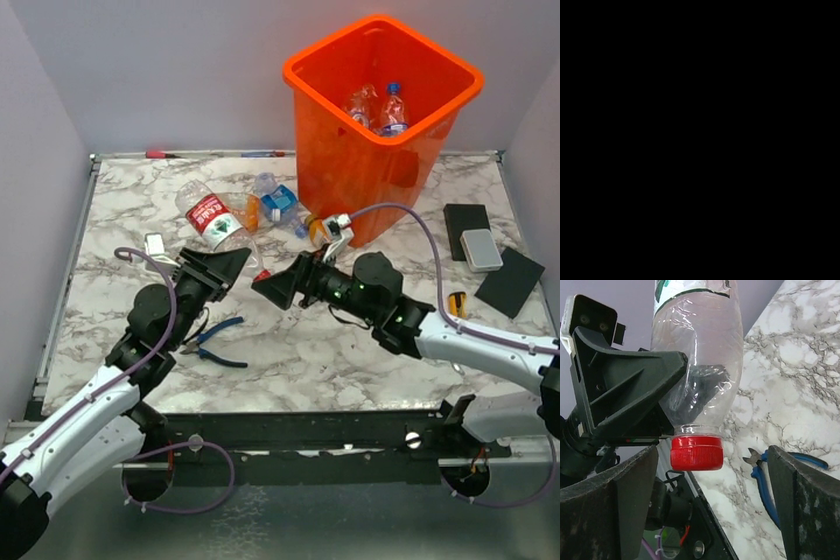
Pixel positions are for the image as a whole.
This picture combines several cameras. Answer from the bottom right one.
### My fingers vs the red cap at [697, 453]: how far apart, left to right, in inches?
Left by 0.3 in

### Estimate how far from the lens the red cap at [697, 453] is. Report lengths in inches.
Approximately 5.2 in

